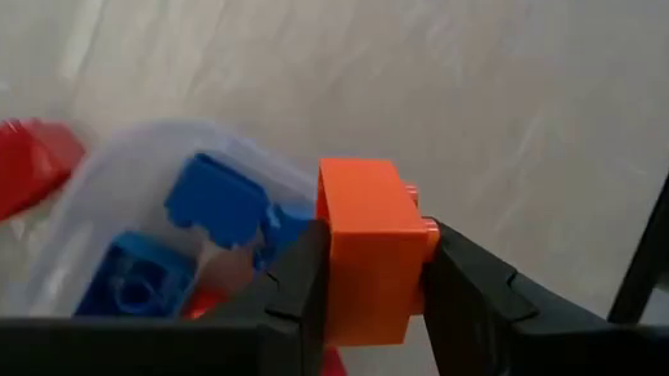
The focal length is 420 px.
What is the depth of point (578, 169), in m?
0.223
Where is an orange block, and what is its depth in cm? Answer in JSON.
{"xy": [369, 247], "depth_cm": 7.8}
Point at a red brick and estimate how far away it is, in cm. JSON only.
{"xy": [10, 170], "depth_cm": 13.0}
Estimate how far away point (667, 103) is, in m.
0.233
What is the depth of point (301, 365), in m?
0.066
